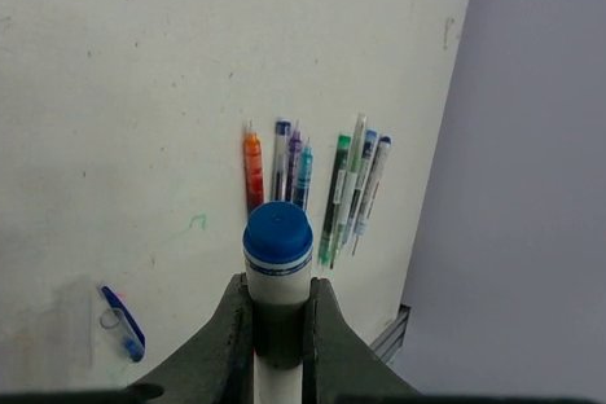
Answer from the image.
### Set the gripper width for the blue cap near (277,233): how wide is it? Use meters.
approx. 0.014m

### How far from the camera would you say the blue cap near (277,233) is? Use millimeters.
approx. 108mm

